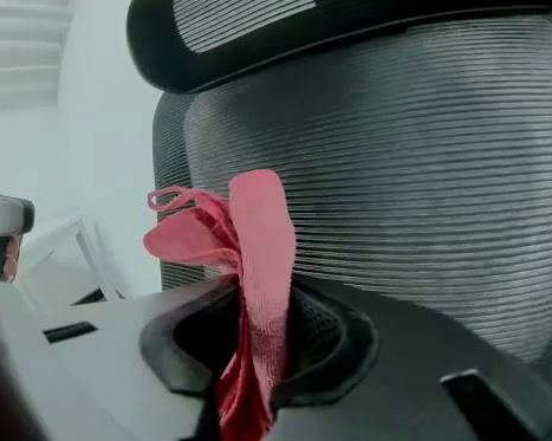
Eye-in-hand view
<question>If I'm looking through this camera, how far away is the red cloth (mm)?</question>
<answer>85</answer>
